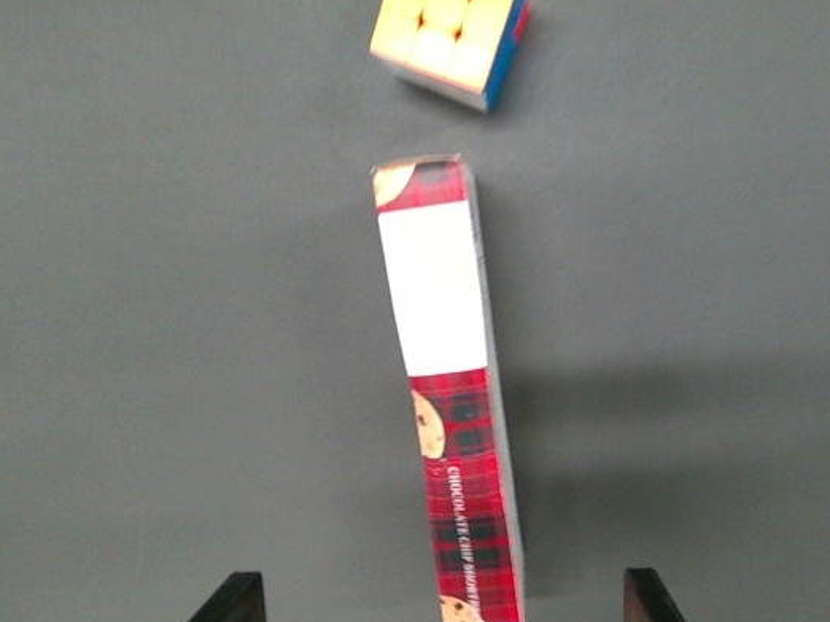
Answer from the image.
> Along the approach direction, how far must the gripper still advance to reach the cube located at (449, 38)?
approx. 5.9 in
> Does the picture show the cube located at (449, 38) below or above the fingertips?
above
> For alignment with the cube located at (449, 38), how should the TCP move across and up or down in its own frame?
left 0.1 in, then up 7.2 in
